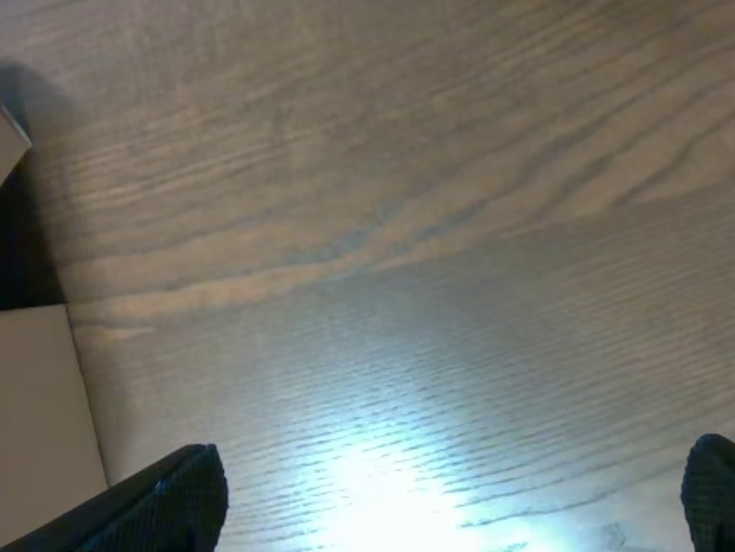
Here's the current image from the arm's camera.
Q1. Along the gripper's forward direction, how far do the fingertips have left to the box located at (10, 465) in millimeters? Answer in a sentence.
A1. Only counting the approach direction, the box located at (10, 465) is forward of the fingertip plane by 144 mm.

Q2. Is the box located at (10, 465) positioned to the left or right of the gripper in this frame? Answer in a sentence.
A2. In this image, the box located at (10, 465) sits on the gripper's left.

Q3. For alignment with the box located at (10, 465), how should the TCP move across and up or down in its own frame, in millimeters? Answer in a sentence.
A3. To line the gripper up with the box located at (10, 465) in its own frame, it should move 230 mm to the left and 131 mm down.

